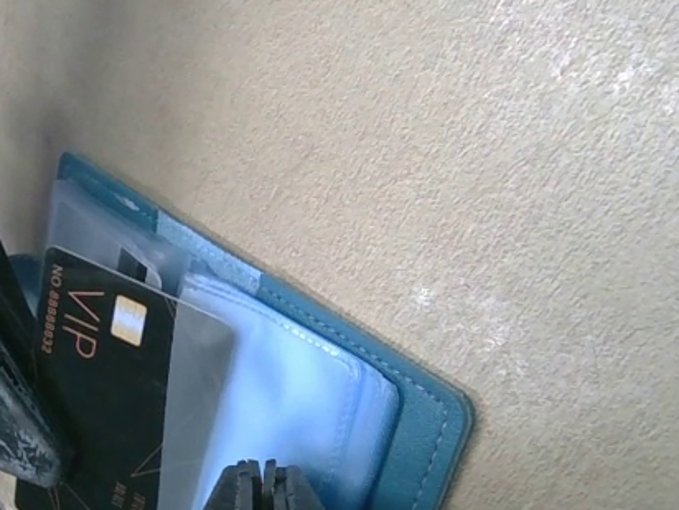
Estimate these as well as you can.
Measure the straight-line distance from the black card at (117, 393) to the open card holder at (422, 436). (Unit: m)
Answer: Approximately 0.085 metres
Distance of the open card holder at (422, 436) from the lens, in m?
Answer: Approximately 0.130 metres
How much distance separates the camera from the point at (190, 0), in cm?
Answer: Approximately 18.1 centimetres
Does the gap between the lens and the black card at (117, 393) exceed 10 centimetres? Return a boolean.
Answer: True
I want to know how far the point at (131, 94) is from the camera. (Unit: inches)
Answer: Approximately 7.9 inches
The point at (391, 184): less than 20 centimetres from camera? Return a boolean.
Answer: True
